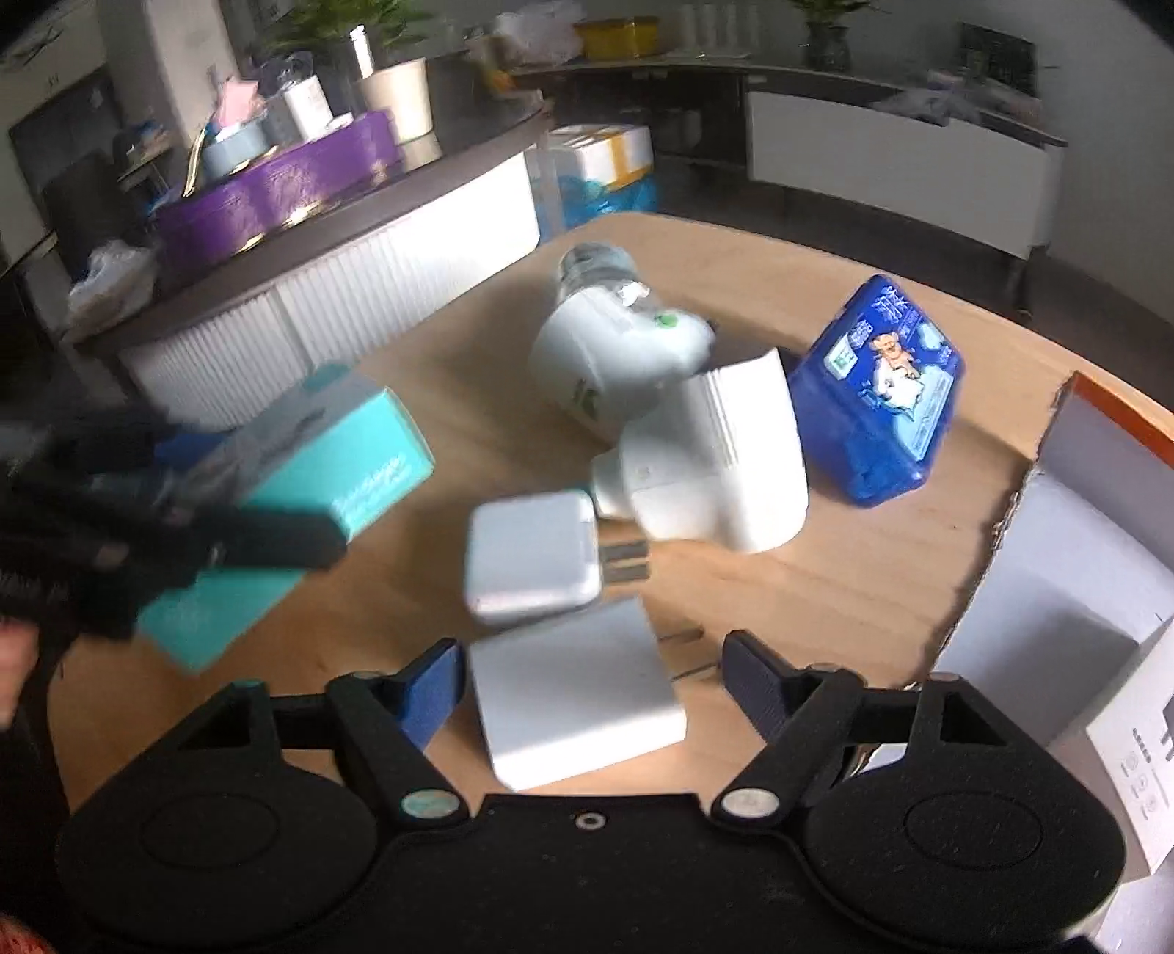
In the photo, the blue packet at pixel (874, 392) appears, relative to the white plug-in charger at pixel (577, 693), more to the right.
Looking at the image, the blue packet at pixel (874, 392) is positioned relative to the white plug-in charger at pixel (577, 693) in this vertical direction: up.
